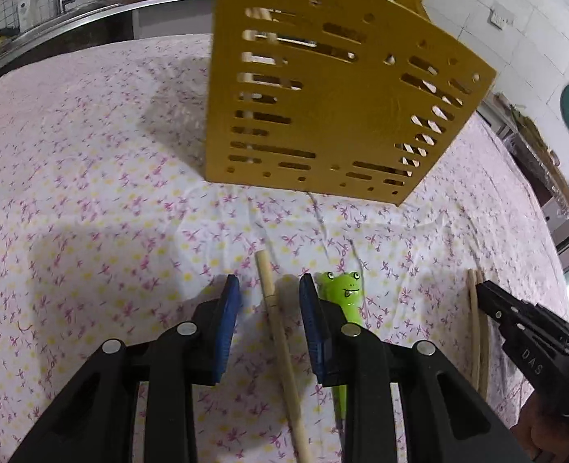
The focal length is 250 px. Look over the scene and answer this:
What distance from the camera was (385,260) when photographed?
15.7 centimetres

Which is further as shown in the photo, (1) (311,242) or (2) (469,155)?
(2) (469,155)

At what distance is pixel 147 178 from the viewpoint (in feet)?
0.46

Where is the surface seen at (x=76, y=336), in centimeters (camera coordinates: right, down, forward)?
(-10.5, 5.6, 8.7)

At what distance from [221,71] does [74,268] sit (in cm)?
12.8

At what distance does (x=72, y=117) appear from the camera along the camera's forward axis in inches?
5.79

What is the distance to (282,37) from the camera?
0.265 feet

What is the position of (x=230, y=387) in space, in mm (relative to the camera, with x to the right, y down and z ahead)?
(-24, 74, 101)

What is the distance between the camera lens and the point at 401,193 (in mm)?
178

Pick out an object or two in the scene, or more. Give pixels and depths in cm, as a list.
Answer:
- green frog-handled knife [341,291]: 12.7 cm
- single chopstick [282,349]: 11.5 cm

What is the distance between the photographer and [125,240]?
119 millimetres

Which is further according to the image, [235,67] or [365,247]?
[365,247]

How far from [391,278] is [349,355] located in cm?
10.0

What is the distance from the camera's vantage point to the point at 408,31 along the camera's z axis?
73mm

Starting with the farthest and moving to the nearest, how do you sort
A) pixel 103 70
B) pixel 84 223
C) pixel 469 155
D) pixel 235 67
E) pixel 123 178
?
pixel 469 155 > pixel 103 70 > pixel 123 178 > pixel 84 223 > pixel 235 67

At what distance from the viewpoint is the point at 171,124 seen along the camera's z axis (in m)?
0.17

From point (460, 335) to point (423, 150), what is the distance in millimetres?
138

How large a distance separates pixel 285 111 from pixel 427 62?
3.08 inches
